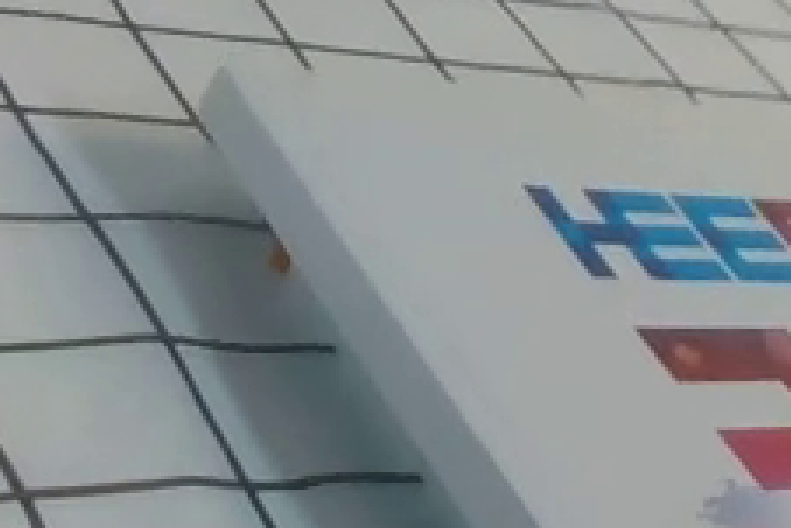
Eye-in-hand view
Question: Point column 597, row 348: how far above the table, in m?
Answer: 0.029 m

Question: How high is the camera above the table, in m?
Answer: 0.235 m

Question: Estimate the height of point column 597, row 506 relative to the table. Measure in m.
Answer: 0.029 m

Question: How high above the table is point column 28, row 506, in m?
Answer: 0.000 m

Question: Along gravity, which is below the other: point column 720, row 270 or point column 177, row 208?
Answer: point column 177, row 208

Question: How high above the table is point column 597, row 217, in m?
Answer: 0.030 m

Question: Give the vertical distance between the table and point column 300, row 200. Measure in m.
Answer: 0.026 m

